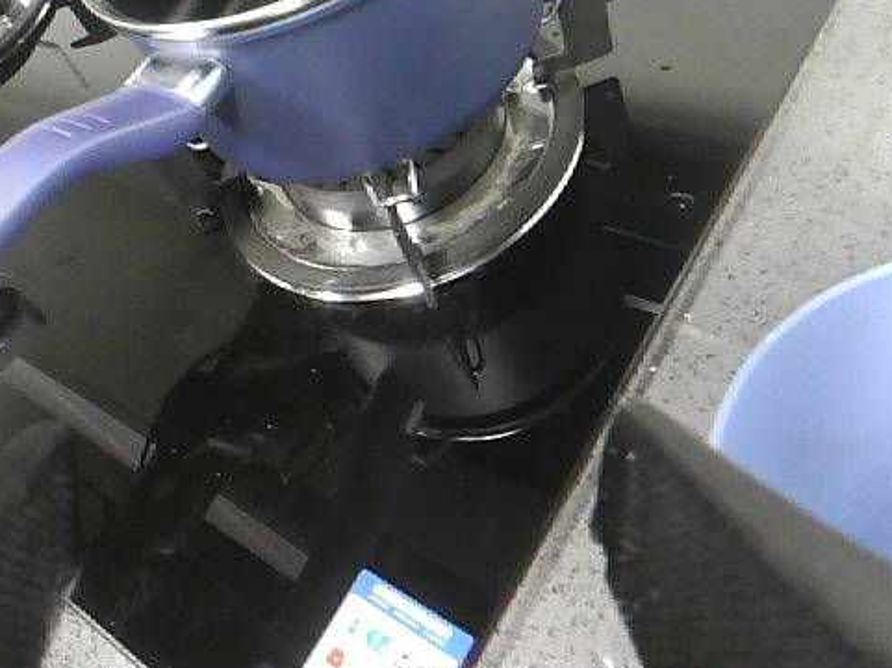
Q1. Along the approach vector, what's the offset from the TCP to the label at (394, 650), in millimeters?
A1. Looks like 129 mm.

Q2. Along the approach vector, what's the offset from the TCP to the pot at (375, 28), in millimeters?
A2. Looks like 195 mm.

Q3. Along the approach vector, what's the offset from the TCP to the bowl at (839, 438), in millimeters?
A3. Looks like 125 mm.

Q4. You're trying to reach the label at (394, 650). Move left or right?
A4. For the label at (394, 650), it's right.

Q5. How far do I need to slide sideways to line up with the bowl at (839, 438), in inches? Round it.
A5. Something like 6 in to the right.

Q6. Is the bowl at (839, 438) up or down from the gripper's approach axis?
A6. In the gripper's own frame, the vertical direction toward the bowl at (839, 438) is down.

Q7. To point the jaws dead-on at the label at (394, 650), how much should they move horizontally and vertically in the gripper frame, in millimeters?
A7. Move 17 mm to the right and 159 mm down.

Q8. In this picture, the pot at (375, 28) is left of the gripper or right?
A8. Right, as far as I can tell.

